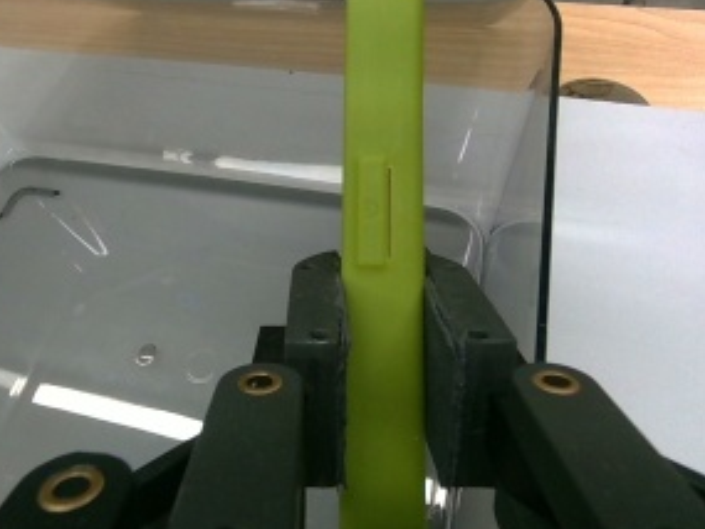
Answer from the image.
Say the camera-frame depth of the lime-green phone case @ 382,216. 79 mm
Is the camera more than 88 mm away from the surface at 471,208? yes
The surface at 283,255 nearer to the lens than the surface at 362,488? no
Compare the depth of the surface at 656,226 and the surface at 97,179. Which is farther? the surface at 97,179
